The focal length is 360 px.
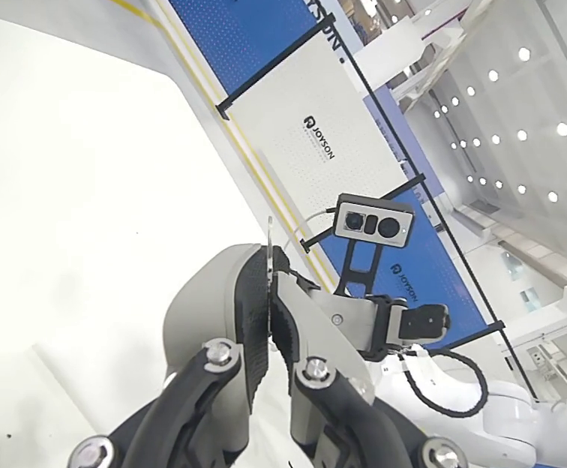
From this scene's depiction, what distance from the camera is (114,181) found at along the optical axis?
15.81 inches

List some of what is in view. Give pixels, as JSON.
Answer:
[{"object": "key", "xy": [270, 242]}]

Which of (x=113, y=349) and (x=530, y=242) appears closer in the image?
(x=113, y=349)

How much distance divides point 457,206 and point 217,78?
19.656ft

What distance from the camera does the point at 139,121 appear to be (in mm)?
513

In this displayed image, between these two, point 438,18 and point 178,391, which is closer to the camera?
point 178,391

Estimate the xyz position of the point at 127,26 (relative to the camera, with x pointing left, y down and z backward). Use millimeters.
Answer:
(1030, -1363, -2452)

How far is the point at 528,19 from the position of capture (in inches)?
216.07

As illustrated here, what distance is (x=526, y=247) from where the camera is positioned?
6.39m

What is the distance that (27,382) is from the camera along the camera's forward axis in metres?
0.21

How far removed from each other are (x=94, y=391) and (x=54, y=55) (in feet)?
1.24

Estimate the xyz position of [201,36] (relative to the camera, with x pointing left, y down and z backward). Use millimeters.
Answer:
(669, -1600, -3065)

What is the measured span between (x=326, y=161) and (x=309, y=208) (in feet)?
1.39

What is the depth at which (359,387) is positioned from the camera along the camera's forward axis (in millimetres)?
89

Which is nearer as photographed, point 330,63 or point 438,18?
point 330,63

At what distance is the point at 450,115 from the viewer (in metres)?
7.33

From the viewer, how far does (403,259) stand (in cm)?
305.2

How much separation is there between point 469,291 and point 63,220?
10.499 feet
